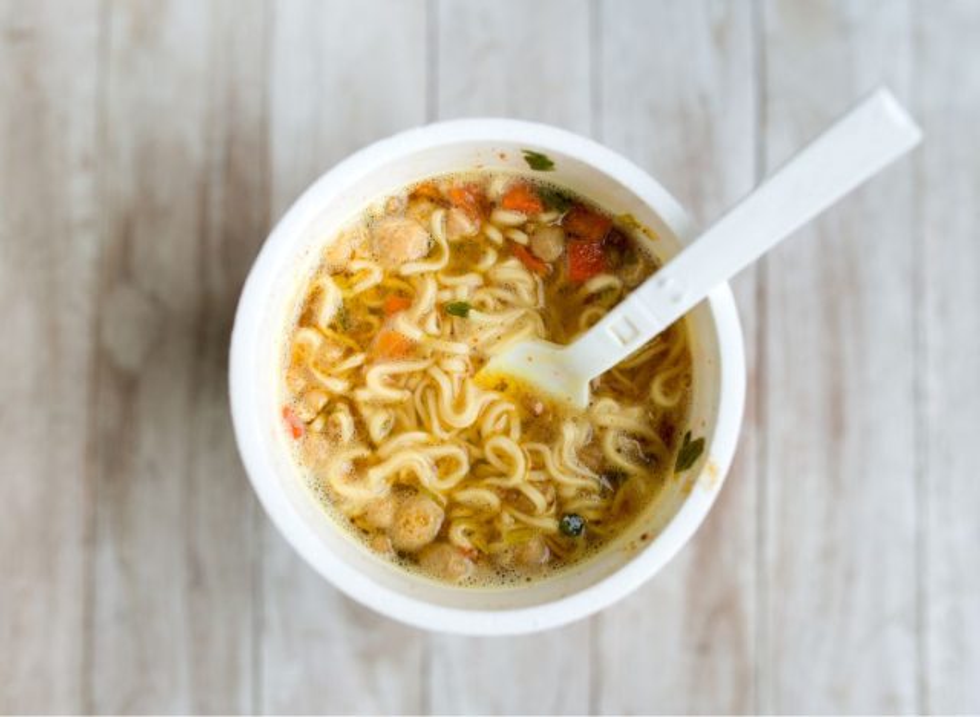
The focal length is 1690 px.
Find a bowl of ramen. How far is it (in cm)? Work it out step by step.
Location: (450, 432)
Endpoints: (377, 143), (579, 616)
Size in the image = sqrt((579 - 377)**2 + (616 - 143)**2) = 514 px
Physical size ~ 10.7 cm
Distance = focal length * physical size / size in the image = 1690 * 10.7 / 514 = 35.2 cm
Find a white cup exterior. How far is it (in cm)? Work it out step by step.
Location: (267, 382)
Endpoints: (345, 161), (602, 607)
Size in the image = sqrt((602 - 345)**2 + (607 - 161)**2) = 515 px
Physical size ~ 10.1 cm
Distance = focal length * physical size / size in the image = 1690 * 10.1 / 515 = 33.1 cm
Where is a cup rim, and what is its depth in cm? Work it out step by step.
Location: (297, 523)
Endpoints: (371, 146), (578, 615)
Size in the image = sqrt((578 - 371)**2 + (615 - 146)**2) = 513 px
Physical size ~ 9.9 cm
Distance = focal length * physical size / size in the image = 1690 * 9.9 / 513 = 32.6 cm
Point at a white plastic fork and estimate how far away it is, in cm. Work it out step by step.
Location: (721, 248)
Endpoints: (535, 386), (905, 114)
Size in the image = sqrt((905 - 535)**2 + (386 - 114)**2) = 459 px
Physical size ~ 8.2 cm
Distance = focal length * physical size / size in the image = 1690 * 8.2 / 459 = 30.2 cm
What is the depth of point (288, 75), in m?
0.394
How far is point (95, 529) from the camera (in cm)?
39.0
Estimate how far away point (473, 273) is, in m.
0.359
